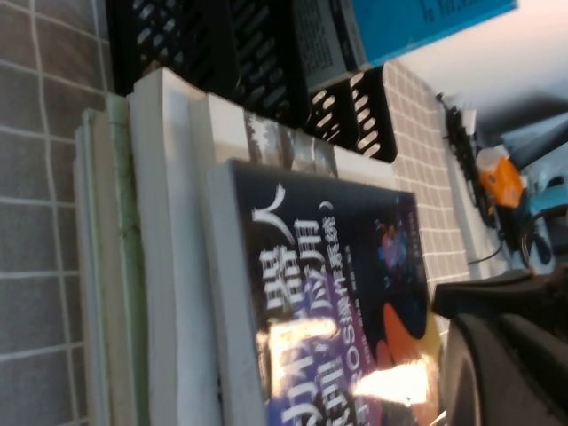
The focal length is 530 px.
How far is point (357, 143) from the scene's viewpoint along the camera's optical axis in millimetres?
486

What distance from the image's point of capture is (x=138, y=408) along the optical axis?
24.6cm

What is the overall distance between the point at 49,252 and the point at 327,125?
0.927 ft

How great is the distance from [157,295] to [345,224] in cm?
14.6

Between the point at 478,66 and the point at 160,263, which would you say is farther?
the point at 478,66

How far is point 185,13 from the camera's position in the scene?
358 millimetres

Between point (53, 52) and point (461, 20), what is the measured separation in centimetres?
27.9

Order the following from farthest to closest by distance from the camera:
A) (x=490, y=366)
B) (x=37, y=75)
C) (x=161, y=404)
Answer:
1. (x=37, y=75)
2. (x=161, y=404)
3. (x=490, y=366)

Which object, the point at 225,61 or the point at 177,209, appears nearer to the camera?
the point at 177,209

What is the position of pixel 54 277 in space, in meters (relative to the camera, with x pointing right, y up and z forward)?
(-0.125, -0.032, 0.299)

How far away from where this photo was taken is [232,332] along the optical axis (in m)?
0.255

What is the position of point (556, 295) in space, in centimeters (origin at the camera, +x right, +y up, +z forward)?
(20.3, -5.5, 39.7)

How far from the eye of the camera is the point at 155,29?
37.1 centimetres

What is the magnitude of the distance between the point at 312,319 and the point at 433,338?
18.8cm

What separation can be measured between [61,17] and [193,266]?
210 millimetres

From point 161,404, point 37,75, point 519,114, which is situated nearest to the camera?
point 161,404

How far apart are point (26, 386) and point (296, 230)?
0.160m

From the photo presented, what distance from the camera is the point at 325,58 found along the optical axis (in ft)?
1.439

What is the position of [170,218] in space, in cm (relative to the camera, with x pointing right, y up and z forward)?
(-5.4, 0.1, 26.1)

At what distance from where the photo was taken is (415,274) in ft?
1.449

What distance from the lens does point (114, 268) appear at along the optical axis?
0.868ft

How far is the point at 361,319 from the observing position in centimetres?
34.3

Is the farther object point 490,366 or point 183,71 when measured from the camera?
point 183,71
